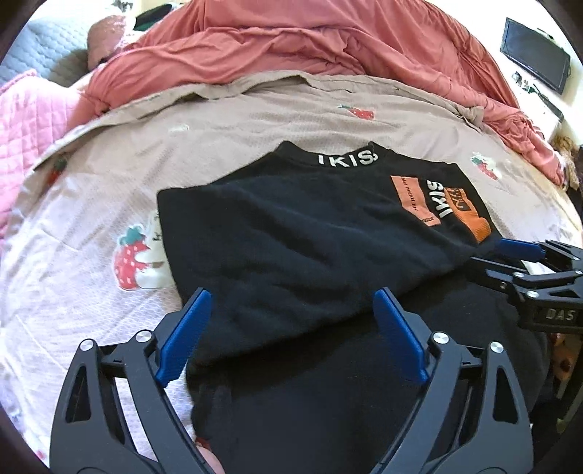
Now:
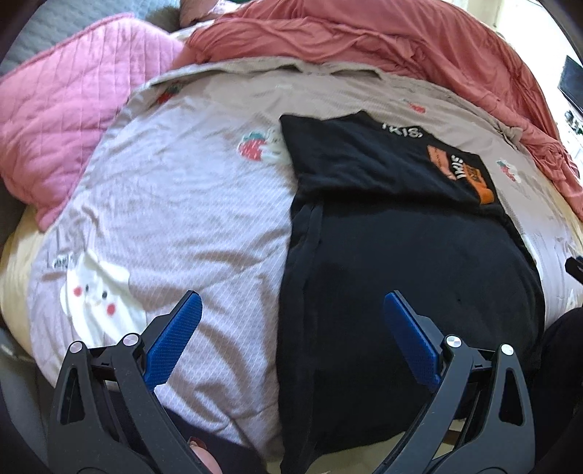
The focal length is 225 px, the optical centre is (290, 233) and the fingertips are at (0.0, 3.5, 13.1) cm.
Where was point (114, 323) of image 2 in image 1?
out of view
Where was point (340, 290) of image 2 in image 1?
out of view
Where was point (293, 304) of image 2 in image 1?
out of view
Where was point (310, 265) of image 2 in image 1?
out of view
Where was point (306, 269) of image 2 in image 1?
out of view
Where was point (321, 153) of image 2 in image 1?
[215, 264]
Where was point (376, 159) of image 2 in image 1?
[311, 254]
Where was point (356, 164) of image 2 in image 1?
[272, 281]
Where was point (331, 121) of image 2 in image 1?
[230, 185]
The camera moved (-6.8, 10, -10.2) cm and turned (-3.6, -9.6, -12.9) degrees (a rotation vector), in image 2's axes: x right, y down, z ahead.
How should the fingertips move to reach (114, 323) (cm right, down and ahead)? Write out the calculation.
Match in image 1: out of view, so can't triangulate
Depth ≈ 14.4 cm
Right of the camera ≈ -15.9 cm
Down from the camera ≈ 8.1 cm
From the fingertips = (right, down, depth) - fingertips = (-15.9, 8.1, 14.4) - (0.0, 3.5, 13.1) = (-15.9, 4.6, 1.3) cm
Between the fingers? no
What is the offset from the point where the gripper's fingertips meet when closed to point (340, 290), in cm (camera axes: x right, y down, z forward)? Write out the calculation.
Match in image 1: out of view, so can't triangulate
Depth ≈ 17.5 cm
Right of the camera ≈ 4.1 cm
Down from the camera ≈ 4.6 cm
From the fingertips = (right, down, depth) - fingertips = (4.1, 4.6, 17.5) - (0.0, 3.5, 13.1) = (4.1, 1.1, 4.4) cm
Between the fingers? no
